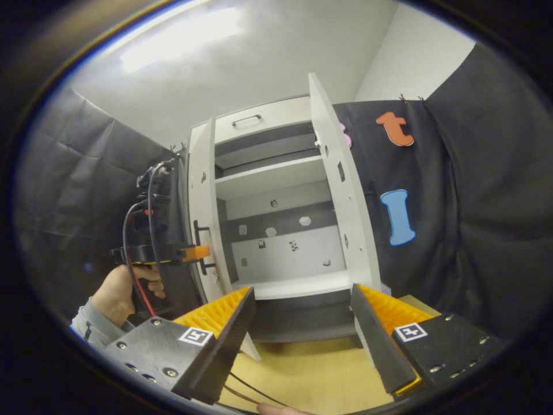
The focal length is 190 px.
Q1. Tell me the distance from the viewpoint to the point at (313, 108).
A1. Roughly 47.2 cm

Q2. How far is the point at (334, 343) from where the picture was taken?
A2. Roughly 51.8 cm

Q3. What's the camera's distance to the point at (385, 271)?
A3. Roughly 79.8 cm

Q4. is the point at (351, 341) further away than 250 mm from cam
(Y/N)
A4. Y

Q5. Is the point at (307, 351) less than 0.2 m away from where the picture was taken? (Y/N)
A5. N

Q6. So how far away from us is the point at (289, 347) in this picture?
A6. Roughly 55.1 cm

